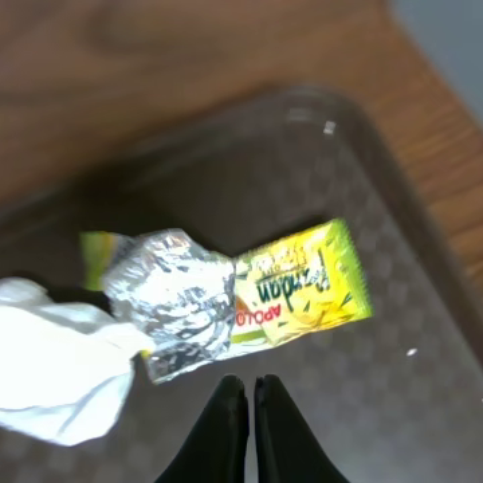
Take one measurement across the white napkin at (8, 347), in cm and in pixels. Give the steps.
Physical size ≈ 7.3 cm
Edge pixels: (6, 427), (10, 279)
Apparent size = √((10 - 6)² + (427 - 279)²) = 148 px
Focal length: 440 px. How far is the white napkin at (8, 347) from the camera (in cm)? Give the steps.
Depth = focal length · physical size / apparent size = 440 · 7.3 / 148 = 21.7 cm
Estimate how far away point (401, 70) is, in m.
0.298
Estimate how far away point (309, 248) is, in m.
0.244
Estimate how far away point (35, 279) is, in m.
0.240
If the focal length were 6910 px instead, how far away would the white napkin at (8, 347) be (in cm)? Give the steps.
Depth = focal length · physical size / apparent size = 6910 · 7.3 / 148 = 340.8 cm
